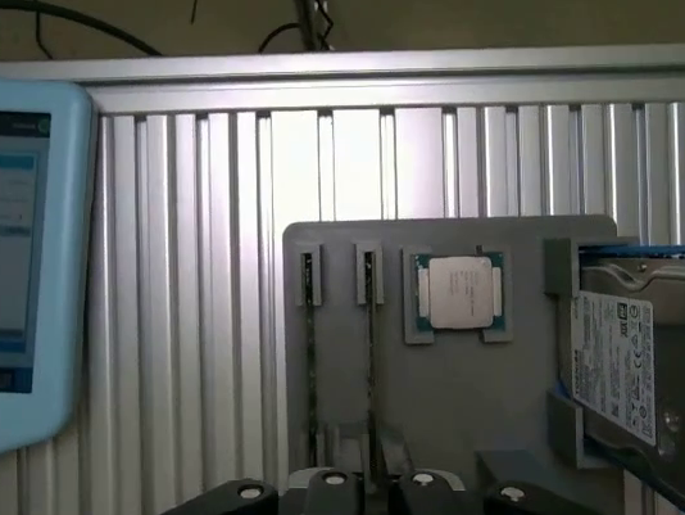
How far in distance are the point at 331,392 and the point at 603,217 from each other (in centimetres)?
20.1

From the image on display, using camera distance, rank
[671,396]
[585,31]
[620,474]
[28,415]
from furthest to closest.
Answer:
[585,31] → [620,474] → [28,415] → [671,396]

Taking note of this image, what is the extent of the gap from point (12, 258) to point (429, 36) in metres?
1.167

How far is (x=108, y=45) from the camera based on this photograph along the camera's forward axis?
1252 millimetres

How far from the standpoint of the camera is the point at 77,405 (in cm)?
30.0

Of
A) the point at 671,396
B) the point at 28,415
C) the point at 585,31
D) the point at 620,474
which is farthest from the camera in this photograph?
the point at 585,31

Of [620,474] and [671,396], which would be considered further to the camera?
[620,474]

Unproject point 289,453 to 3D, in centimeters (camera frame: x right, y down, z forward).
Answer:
(-3.4, 12.4, 31.9)

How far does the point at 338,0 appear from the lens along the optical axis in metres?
1.240

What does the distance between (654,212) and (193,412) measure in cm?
32.2

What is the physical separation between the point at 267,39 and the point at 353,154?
3.327 ft

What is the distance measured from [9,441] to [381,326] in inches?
8.86

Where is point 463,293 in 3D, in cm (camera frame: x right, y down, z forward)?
(7.2, 2.1, 30.1)

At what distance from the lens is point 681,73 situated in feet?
1.065

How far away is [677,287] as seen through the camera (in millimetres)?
201

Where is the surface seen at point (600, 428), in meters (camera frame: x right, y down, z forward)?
(0.132, 0.087, 0.261)

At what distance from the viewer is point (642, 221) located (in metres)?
0.324

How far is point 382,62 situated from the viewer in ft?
1.058

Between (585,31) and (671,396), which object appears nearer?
(671,396)

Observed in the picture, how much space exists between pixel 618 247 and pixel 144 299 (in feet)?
0.917

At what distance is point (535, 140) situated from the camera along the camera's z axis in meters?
0.324

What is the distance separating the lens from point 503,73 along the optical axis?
1.071ft

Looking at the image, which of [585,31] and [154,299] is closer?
[154,299]
